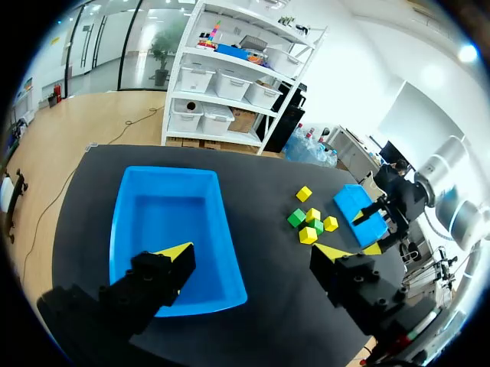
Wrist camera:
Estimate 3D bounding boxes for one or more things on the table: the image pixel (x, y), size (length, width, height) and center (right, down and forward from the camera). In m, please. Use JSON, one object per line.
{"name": "yellow cube", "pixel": [308, 235], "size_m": [0.036, 0.030, 0.029], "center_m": [0.145, 0.126, 0.342]}

